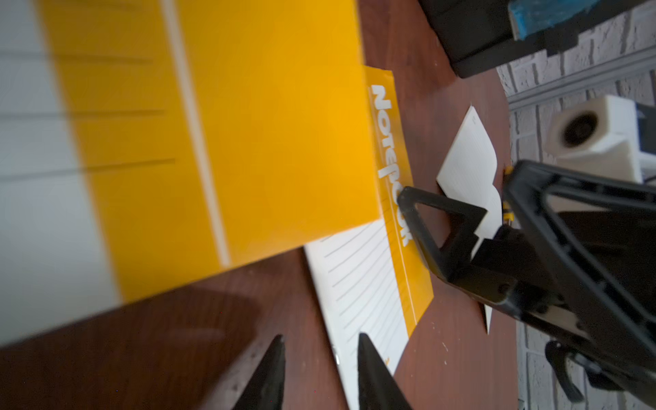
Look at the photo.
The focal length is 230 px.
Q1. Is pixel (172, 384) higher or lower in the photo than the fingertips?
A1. lower

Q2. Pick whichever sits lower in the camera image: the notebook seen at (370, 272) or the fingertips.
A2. the fingertips

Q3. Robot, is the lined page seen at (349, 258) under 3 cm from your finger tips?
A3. no

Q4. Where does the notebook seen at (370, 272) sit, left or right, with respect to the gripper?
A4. right

